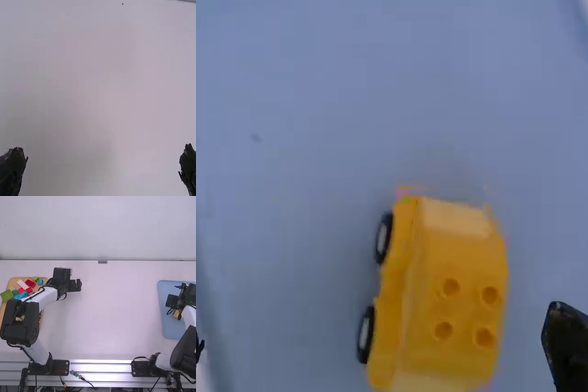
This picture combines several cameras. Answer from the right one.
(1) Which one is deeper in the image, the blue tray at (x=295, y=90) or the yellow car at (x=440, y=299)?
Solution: blue tray
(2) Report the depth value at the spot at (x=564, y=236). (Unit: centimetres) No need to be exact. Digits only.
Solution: 22
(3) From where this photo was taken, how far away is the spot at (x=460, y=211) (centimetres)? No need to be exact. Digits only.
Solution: 16
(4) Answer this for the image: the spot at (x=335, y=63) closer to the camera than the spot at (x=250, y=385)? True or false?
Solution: False.
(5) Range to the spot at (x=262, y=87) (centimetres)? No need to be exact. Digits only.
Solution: 20
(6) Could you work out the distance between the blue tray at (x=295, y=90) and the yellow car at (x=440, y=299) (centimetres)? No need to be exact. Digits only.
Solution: 14
